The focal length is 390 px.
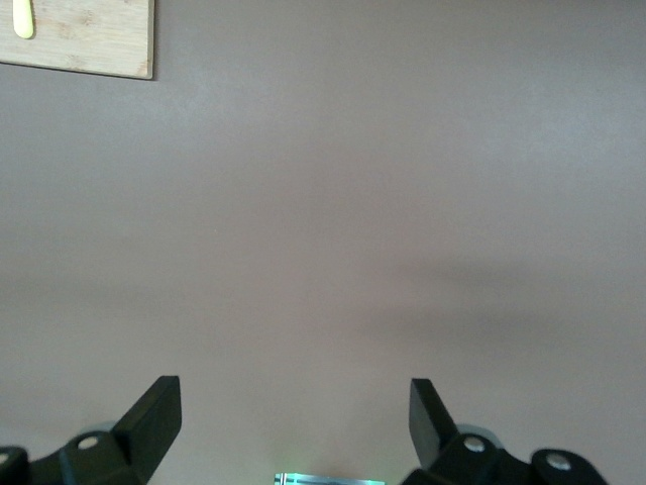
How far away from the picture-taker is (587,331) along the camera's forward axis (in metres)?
0.617

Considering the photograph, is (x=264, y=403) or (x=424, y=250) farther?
(x=264, y=403)

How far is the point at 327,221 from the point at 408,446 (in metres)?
0.414

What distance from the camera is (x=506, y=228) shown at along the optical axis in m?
0.580

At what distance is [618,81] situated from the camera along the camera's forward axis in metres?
0.532

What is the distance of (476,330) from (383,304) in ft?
0.516

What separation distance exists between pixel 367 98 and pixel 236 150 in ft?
0.649

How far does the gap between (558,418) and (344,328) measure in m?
0.399

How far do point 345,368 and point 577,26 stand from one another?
0.590m

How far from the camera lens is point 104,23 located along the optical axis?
50.7cm

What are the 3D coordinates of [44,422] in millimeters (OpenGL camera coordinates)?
(-478, -304, -659)

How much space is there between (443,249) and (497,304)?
4.99 inches

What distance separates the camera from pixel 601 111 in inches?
21.32

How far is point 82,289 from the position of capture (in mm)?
605

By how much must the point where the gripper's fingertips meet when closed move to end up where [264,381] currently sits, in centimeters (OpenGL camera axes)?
(-8.9, -16.5, -47.6)

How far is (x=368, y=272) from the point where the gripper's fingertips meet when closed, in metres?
0.440

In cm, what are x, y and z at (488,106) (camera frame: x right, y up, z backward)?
(22.7, 19.2, -54.1)

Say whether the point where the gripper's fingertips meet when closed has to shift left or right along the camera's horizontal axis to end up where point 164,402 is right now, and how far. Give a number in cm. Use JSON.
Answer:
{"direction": "left", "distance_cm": 4.5}

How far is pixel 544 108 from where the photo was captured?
1.775 feet

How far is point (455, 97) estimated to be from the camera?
0.539 m

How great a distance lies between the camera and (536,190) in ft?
1.860

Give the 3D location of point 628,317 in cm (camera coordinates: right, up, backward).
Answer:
(47.9, -11.6, -61.2)

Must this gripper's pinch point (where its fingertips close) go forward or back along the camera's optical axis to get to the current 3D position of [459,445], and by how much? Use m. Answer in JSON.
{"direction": "back", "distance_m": 0.059}

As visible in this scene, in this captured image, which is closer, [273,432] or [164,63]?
[164,63]
